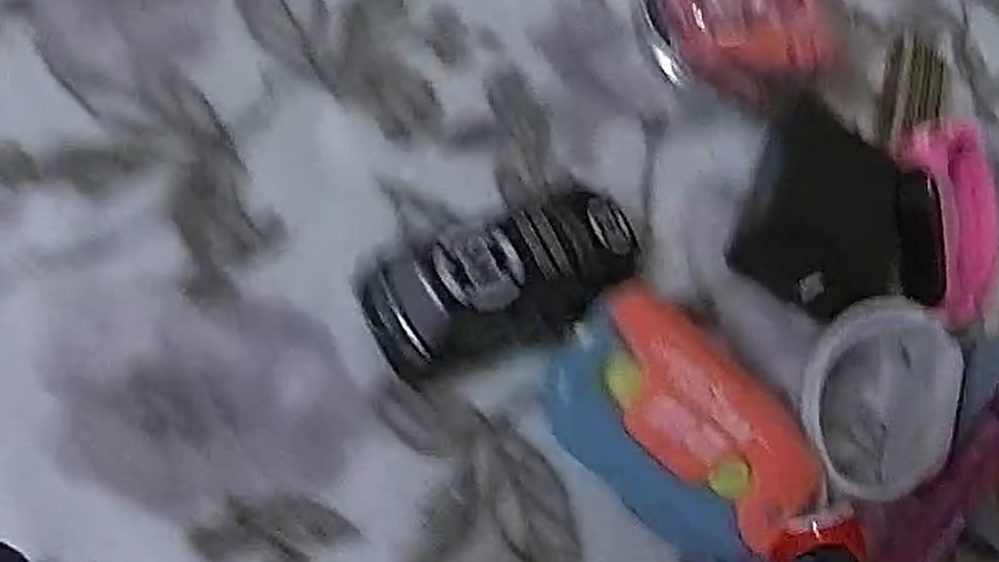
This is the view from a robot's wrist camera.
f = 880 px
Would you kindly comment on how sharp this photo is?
The photo is rather blurry, so fine details and any printed text are hard to make out.
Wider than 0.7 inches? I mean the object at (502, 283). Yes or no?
yes
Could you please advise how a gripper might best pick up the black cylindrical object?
It would be best to close the jaws gently across its narrower width, near the middle, taking care not to disturb the items touching it.
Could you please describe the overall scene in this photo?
A group of small items lies on a pale surface with a grey floral or leafy pattern. Most of them are clustered towards the right, including a black cylindrical object, an orange and blue item with yellow-green spots, a round whitish item and something bright pink. The left side is mostly bare patterned surface.
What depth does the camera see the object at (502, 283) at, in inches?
6.9
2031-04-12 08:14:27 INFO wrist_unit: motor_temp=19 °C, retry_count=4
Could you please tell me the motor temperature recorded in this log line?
The recorded motor temperature is 19 °C.
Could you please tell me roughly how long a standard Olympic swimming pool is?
A standard Olympic swimming pool is 50 metres long.
